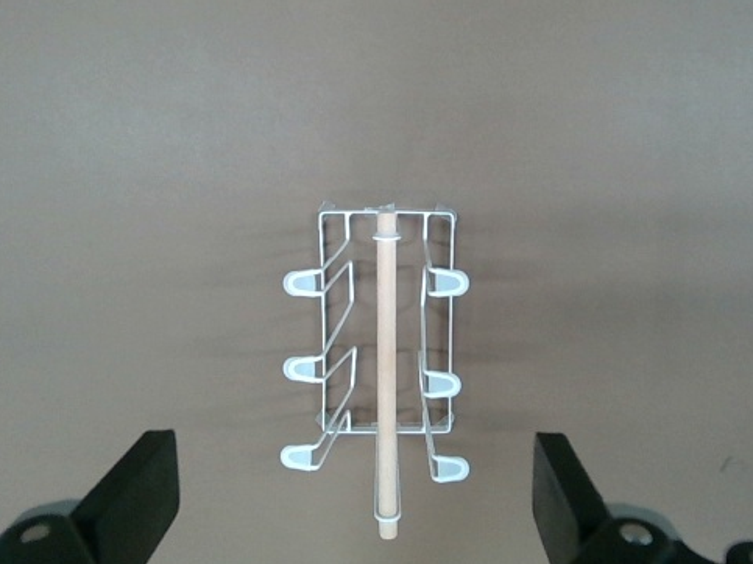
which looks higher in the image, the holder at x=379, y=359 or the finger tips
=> The holder at x=379, y=359 is higher in the image.
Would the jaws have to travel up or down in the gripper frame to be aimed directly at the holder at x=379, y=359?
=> Move down.
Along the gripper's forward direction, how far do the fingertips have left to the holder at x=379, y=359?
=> 27.3 centimeters more.
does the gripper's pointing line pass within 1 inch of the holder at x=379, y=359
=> No.
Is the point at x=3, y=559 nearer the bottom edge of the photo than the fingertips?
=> Yes.
